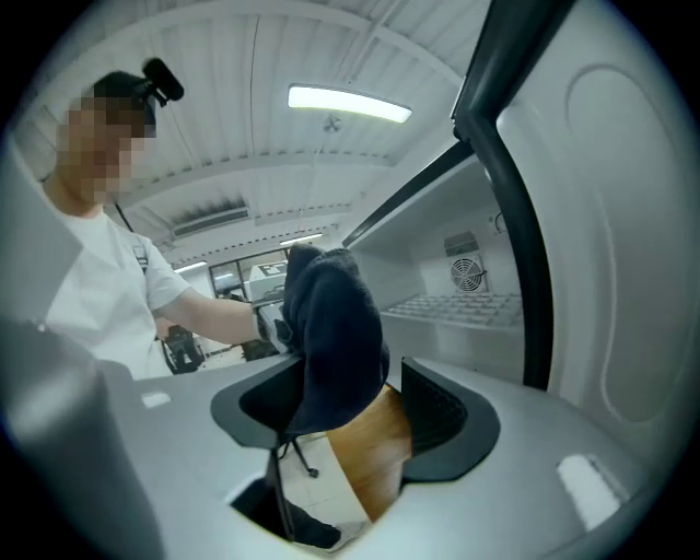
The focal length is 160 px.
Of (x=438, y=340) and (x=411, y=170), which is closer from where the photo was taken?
(x=438, y=340)

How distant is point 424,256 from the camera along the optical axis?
0.47m

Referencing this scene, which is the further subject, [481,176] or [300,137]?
[300,137]

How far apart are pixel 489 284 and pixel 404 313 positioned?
20.6 centimetres

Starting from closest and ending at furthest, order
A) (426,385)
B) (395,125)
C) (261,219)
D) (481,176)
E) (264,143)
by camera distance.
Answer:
(426,385)
(481,176)
(264,143)
(395,125)
(261,219)

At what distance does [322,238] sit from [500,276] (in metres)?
5.05

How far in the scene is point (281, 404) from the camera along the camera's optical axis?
7.0cm

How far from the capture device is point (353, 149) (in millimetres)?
2164

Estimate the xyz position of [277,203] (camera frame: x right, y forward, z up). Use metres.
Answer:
(-1.541, 3.028, 1.476)

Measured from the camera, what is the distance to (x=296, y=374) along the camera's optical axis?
85 mm

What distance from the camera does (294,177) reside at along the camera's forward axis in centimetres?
240.7

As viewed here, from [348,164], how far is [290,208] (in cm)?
173.9

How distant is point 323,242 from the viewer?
5.02m

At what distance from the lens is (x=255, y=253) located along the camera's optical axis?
437.9 centimetres

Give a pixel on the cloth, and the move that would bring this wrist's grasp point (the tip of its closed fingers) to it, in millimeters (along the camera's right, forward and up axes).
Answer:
(335, 327), offset (-3, -14, 24)

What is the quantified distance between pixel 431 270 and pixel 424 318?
0.21 m

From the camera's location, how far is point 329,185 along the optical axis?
116.41 inches

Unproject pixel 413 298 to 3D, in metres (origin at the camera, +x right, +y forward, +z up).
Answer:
(0.190, 0.497, -0.067)
